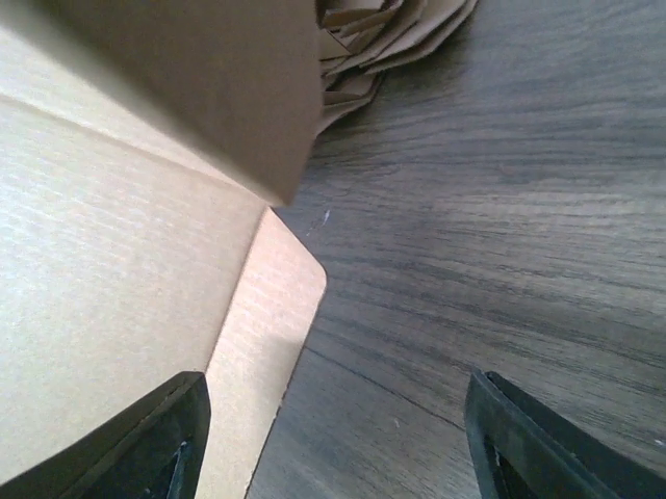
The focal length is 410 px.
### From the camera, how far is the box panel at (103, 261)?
~12.6 centimeters

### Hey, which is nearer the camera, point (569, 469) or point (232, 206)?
point (569, 469)

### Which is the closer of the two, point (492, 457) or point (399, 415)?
point (492, 457)

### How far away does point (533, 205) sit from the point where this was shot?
~18.1 centimeters

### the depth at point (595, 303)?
~14.7 centimeters

